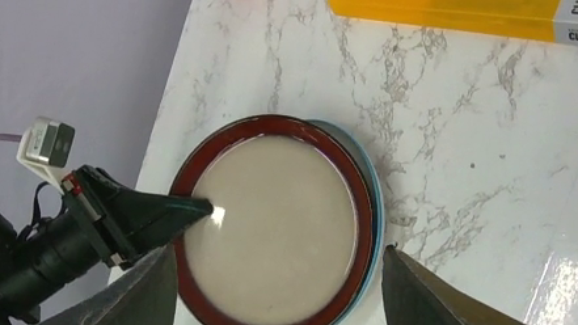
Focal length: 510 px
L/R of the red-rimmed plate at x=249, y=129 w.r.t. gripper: left
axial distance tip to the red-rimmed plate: 278 mm
